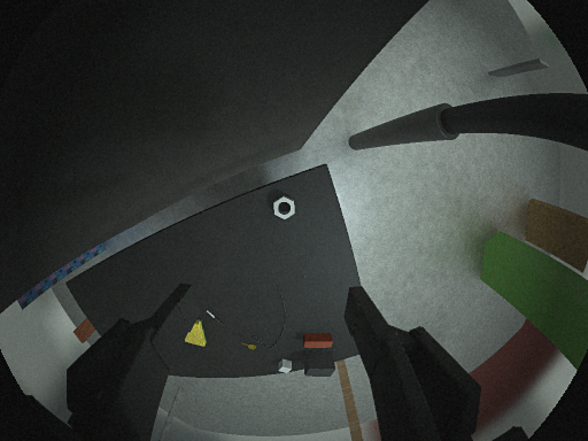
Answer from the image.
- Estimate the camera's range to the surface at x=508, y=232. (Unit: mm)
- It's about 1227mm away.
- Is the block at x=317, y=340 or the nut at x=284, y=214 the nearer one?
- It looks like the nut is nearer.
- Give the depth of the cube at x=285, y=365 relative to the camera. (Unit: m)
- The cube at x=285, y=365 sits about 0.513m away.
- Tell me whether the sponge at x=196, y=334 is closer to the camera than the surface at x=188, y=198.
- yes
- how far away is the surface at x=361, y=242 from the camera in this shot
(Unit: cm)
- The camera is 119.9cm from the surface at x=361, y=242.
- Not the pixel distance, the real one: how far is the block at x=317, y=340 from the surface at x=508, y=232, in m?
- Close to 2.333m.
